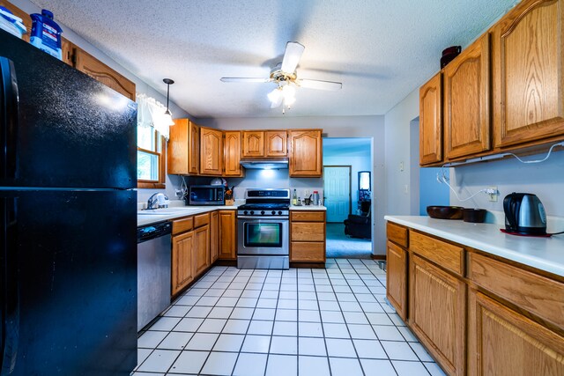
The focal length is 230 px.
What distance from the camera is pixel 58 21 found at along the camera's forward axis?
5.62 feet

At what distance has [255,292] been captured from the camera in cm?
250

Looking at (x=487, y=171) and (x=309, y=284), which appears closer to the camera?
(x=487, y=171)

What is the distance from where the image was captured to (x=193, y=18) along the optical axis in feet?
5.48

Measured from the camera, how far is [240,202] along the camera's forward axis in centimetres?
402

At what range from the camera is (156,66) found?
2.35m

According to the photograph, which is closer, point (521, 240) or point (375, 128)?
point (521, 240)

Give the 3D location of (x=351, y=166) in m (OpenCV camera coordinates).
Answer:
(2.28, -0.70, 7.56)

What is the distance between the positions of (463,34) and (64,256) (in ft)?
9.37

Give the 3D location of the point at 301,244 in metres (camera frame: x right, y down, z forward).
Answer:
(0.29, 0.83, 3.36)

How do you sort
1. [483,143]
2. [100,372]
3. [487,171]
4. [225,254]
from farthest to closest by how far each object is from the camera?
[225,254] → [487,171] → [483,143] → [100,372]

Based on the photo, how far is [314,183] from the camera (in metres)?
4.04

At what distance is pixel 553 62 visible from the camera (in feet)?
3.38

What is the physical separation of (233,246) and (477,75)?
3.21 metres

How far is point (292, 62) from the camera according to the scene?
6.22ft

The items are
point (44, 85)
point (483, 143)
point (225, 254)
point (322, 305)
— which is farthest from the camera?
point (225, 254)

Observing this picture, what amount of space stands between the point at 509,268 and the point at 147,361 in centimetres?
203

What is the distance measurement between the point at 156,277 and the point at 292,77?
216 cm

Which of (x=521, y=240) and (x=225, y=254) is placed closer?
(x=521, y=240)

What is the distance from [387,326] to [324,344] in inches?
23.5

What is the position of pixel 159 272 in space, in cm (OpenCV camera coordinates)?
(-104, 71, 194)

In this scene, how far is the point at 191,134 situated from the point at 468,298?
3.40m

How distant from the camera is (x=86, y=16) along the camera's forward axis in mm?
1665
